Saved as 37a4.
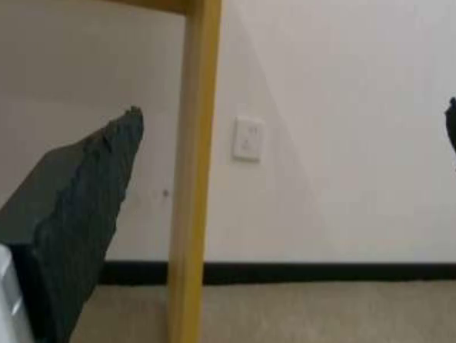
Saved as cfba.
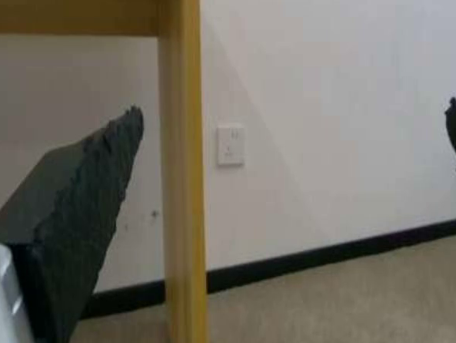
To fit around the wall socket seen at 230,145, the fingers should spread 86 millimeters.
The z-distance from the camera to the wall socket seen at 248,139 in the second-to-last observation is 1110 millimeters.
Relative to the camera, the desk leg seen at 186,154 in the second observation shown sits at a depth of 614 millimeters.
